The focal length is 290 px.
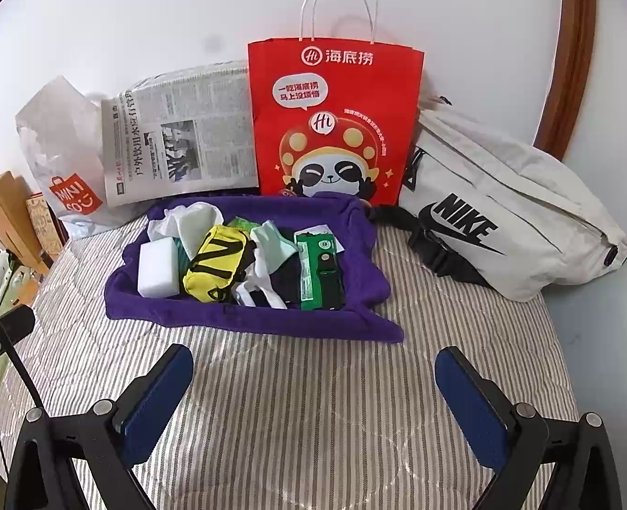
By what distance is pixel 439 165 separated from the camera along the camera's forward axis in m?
0.368

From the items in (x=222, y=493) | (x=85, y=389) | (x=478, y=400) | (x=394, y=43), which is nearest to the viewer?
(x=478, y=400)

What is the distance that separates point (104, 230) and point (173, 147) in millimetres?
231

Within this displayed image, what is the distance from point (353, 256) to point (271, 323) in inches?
5.37

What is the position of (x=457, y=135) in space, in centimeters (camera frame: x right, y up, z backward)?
(19.7, 16.5, -33.3)

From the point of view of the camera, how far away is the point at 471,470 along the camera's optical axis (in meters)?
0.200

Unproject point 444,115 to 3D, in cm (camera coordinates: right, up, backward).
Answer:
(18.1, 19.5, -33.4)

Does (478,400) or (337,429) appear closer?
(478,400)

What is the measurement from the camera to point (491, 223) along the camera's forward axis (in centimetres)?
32.2

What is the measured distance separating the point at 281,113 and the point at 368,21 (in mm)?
213

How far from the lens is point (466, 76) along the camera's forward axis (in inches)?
15.19

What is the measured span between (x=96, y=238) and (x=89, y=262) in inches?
2.58

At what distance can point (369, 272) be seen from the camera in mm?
346

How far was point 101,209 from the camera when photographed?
408mm

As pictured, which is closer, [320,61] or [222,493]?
[222,493]

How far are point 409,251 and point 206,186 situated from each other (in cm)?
34.4

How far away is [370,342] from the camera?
316 mm

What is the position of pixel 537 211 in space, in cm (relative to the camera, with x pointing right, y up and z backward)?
(28.4, 5.9, -27.8)

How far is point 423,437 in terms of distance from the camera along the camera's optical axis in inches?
9.26

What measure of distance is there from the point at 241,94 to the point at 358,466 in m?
0.473

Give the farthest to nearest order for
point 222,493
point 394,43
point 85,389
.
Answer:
point 394,43 → point 85,389 → point 222,493

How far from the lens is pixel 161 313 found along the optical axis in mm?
313

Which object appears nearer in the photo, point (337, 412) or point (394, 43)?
point (337, 412)
